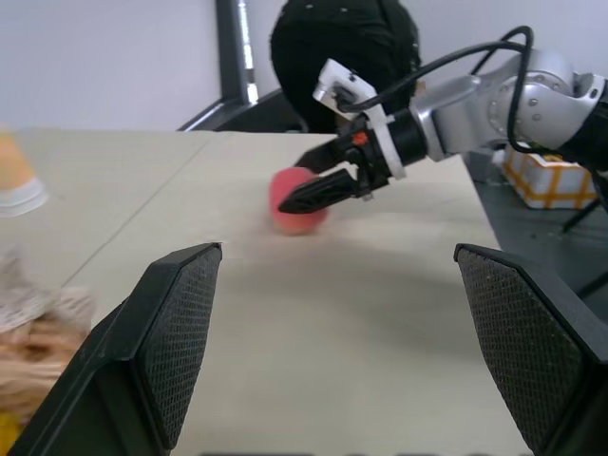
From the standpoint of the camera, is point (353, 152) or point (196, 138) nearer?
point (353, 152)

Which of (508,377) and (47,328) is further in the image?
(47,328)

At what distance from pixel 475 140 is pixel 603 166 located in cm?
9.3

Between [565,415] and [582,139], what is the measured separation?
28.1 centimetres

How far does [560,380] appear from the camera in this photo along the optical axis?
62 mm

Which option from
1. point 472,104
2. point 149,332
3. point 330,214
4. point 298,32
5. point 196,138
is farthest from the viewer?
point 298,32

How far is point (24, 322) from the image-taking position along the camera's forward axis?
0.482ft

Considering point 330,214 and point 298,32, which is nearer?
point 330,214

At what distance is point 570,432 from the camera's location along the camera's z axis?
0.202 feet

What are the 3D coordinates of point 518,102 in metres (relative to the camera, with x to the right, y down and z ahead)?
(0.154, -0.092, 0.266)

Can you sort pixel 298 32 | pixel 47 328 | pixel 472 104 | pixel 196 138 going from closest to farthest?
pixel 47 328 → pixel 472 104 → pixel 196 138 → pixel 298 32

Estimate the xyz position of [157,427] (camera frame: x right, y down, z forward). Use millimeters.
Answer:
(-26, 35, 65)

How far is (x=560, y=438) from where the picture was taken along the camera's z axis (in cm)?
6.3

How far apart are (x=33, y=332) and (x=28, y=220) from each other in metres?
0.352

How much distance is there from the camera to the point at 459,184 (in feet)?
1.497

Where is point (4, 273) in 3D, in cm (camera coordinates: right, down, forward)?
(-11.2, 1.6, 13.8)

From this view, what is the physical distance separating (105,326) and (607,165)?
0.342 meters

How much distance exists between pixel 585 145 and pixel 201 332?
0.309m

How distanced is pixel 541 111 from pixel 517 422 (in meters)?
0.265

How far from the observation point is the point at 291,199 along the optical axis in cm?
34.5

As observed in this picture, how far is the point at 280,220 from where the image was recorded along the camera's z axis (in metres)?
0.366

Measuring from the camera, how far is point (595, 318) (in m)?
0.064

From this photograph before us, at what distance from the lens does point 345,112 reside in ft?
1.004
